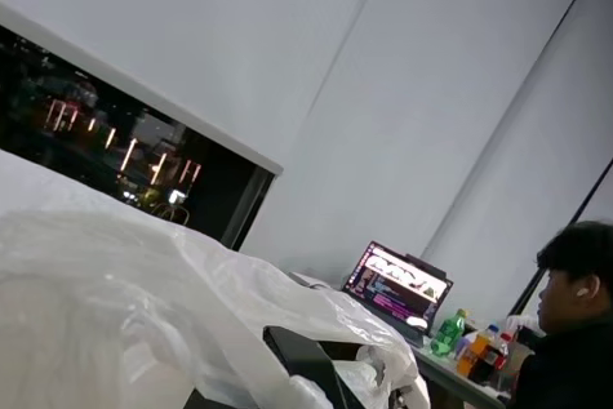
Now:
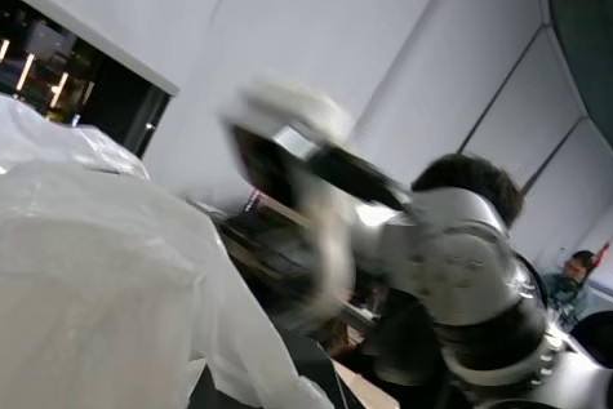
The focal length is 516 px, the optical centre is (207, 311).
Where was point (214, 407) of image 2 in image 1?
on the gripper
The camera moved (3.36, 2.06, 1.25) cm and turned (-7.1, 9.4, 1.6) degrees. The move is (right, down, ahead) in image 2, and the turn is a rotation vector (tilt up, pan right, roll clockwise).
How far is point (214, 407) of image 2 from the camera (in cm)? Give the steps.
Same point in image 1: it moves with the camera, so can't triangulate
Depth ~ 6.8 cm
